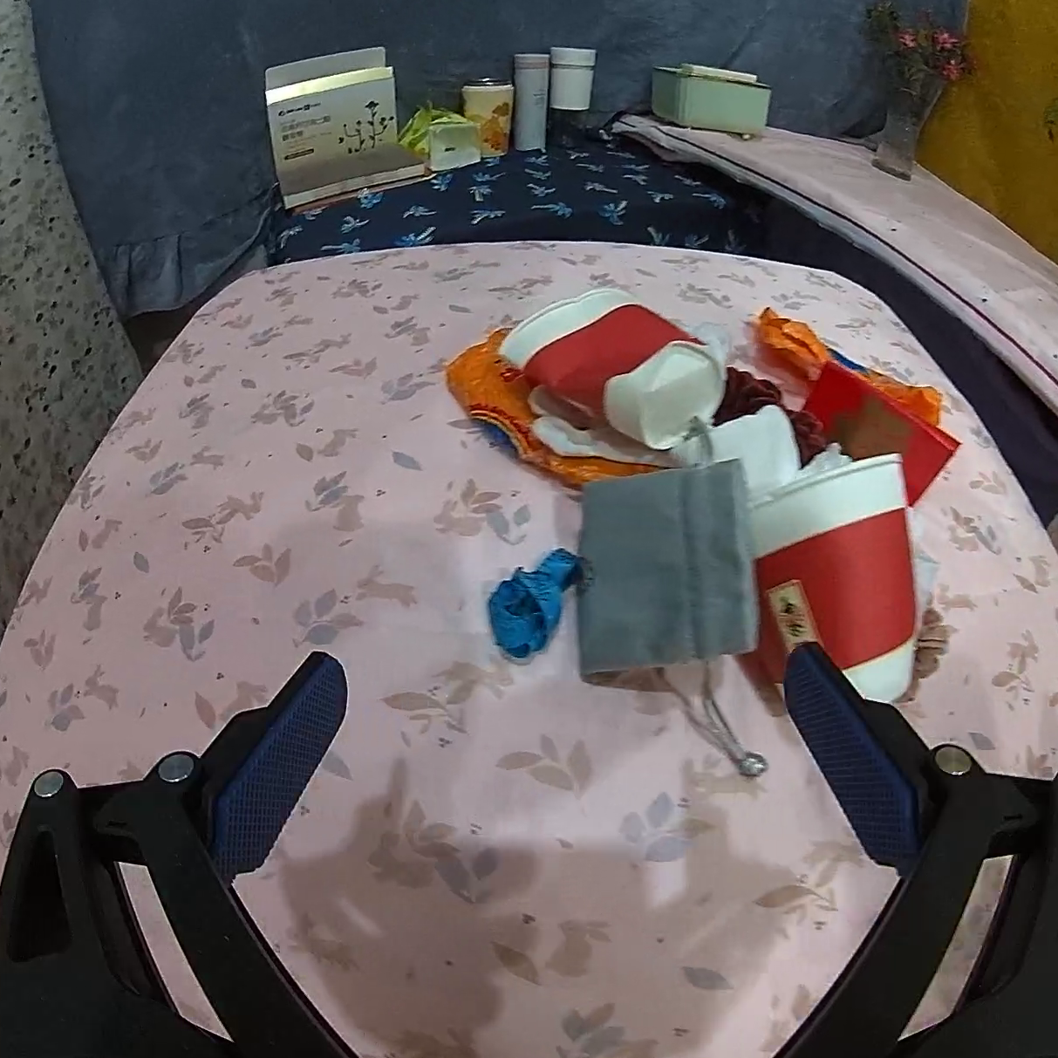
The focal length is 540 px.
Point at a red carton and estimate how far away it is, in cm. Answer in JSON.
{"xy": [883, 433], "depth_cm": 25.8}
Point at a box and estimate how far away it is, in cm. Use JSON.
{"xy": [337, 126], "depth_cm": 64.7}
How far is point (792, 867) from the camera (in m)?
0.15
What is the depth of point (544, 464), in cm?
26.2
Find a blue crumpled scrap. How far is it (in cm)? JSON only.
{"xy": [530, 601], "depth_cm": 20.5}
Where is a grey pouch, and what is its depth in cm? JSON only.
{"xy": [669, 572], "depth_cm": 18.7}
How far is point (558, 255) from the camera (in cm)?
43.9
